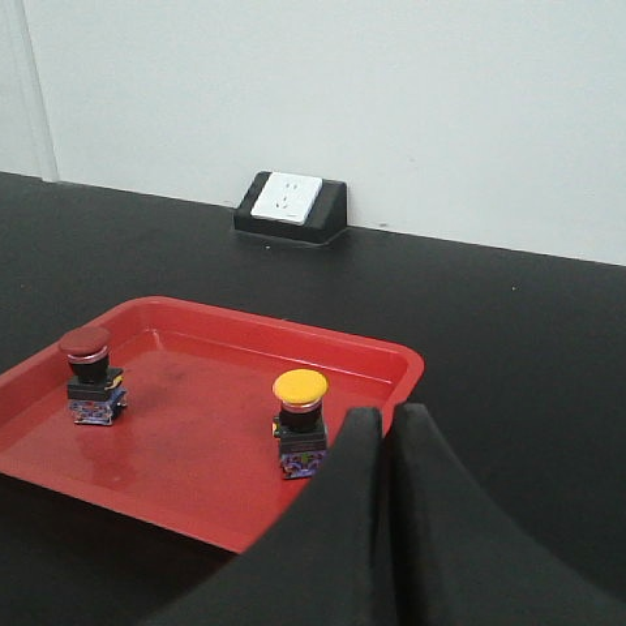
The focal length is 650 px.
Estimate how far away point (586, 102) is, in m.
0.800
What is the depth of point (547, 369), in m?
0.632
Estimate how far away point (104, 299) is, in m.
0.757
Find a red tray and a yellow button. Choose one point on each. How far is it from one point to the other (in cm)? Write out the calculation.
Red tray: at (184, 463), depth: about 49.7 cm
Yellow button: at (298, 385), depth: about 46.3 cm
Gap across the image: about 11.1 cm
Depth gap = 49.7 - 46.3 = 3.4 cm
Distance = sqrt(gap across the image^2 + depth gap^2) = sqrt(11.1^2 + 3.4^2) = 11.6 cm
